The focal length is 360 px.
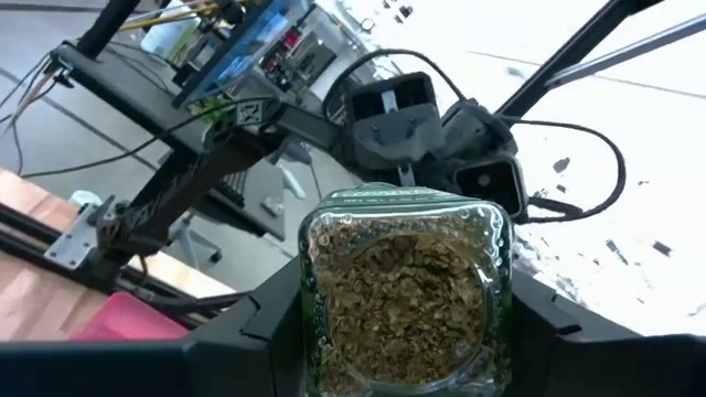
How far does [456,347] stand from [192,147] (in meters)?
1.073

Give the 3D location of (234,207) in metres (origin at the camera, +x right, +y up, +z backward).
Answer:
(-0.385, -0.019, -1.129)

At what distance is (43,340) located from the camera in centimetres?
51.6

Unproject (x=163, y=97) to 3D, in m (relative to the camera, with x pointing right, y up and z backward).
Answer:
(-0.587, 0.318, -1.083)

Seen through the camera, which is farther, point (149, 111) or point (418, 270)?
point (149, 111)

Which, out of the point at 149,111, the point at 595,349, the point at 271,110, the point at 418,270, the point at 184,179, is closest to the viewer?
the point at 595,349

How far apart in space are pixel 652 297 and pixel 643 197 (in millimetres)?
939

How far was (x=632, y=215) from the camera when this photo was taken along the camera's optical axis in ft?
11.123

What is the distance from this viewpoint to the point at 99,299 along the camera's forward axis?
2.038ft

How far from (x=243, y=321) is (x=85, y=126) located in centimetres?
302.9

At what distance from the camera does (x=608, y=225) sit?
3.642m

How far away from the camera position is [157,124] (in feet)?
3.171

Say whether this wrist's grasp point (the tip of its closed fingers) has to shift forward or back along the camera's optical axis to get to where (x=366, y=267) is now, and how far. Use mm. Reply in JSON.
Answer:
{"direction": "back", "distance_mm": 38}

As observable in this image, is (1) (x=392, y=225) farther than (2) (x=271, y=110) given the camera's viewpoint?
No

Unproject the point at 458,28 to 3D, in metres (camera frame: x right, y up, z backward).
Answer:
(1.262, 2.148, -4.391)

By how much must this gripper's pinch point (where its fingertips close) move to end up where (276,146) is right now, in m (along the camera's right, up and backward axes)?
(-0.123, 0.098, -0.398)

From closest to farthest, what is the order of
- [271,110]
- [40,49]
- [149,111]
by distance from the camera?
[271,110] → [149,111] → [40,49]

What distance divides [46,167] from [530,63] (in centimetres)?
436.5

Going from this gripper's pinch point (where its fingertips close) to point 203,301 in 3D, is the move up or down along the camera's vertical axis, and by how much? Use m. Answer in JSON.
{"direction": "down", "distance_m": 0.175}

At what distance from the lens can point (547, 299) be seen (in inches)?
2.84

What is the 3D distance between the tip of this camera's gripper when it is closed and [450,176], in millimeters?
176

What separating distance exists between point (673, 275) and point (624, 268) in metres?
0.429

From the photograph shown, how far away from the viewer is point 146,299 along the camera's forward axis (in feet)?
2.178

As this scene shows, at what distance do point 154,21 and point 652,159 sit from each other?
381.1 centimetres

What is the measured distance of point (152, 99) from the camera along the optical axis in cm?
103.0

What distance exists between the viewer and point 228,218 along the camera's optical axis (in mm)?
1156
